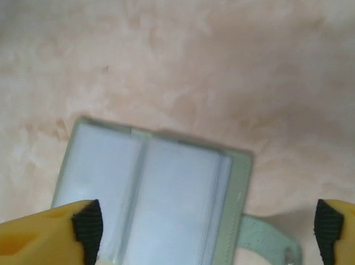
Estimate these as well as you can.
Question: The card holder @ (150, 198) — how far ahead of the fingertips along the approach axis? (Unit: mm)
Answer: 92 mm.

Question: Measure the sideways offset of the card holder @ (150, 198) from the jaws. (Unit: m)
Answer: Left: 0.04 m.

